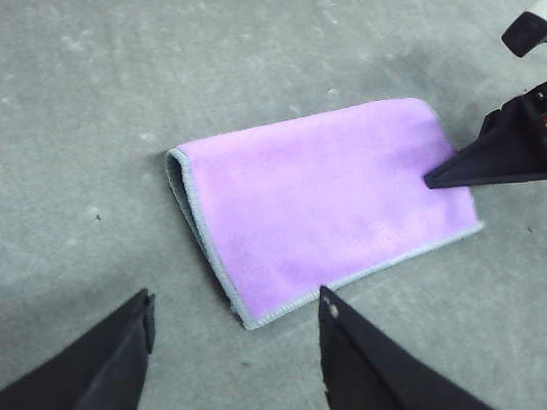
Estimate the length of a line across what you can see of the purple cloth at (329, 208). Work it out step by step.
Real span ≈ 12.4 cm
Edges: (291, 121), (360, 277)
Span in pixels = √((360 − 291)² + (277 − 121)²) = 171 px
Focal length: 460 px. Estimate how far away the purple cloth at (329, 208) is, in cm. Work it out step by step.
Depth = focal length × real span ÷ span in pixels = 460 × 12.4 ÷ 171 = 33.4 cm
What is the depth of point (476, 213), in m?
0.39
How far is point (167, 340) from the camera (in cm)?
26.1
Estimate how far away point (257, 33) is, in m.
0.41
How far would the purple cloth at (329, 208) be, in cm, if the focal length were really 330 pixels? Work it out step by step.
Depth = focal length × real span ÷ span in pixels = 330 × 12.4 ÷ 171 = 23.9 cm
